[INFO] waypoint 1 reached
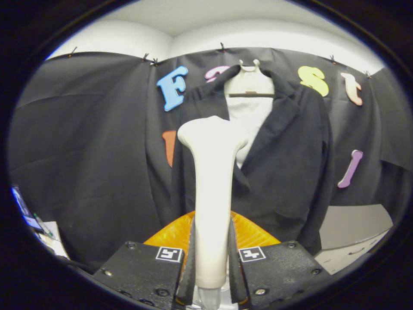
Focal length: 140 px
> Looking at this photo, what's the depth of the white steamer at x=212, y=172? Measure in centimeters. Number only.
12.9
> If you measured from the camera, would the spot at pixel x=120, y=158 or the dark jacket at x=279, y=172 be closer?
dark jacket at x=279, y=172
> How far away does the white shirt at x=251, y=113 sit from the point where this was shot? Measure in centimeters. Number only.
30.1
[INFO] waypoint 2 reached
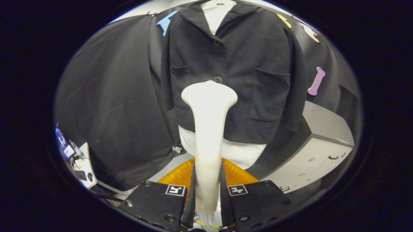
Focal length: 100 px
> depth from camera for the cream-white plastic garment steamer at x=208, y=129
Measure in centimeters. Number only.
12.8
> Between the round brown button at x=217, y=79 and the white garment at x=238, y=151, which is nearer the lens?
round brown button
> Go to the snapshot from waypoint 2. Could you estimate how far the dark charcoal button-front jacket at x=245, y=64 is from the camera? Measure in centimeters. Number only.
21.0
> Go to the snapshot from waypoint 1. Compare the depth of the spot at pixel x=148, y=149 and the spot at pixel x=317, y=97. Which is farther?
spot at pixel x=148, y=149
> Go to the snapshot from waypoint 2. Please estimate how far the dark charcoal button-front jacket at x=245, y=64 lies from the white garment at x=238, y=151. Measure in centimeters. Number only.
31.7
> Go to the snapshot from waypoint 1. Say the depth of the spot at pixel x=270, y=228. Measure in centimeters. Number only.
28.6
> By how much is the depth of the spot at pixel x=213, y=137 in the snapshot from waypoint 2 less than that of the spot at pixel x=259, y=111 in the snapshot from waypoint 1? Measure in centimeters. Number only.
16.5
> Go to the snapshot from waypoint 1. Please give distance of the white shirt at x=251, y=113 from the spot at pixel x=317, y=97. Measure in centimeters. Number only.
20.3
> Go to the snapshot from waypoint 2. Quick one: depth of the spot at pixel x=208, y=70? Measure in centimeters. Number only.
25.5
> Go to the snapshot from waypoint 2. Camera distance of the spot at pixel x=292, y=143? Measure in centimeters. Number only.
26.1
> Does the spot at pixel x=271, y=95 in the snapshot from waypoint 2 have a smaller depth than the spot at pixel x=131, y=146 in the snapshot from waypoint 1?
yes
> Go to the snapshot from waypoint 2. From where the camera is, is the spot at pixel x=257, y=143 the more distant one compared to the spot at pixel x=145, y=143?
no
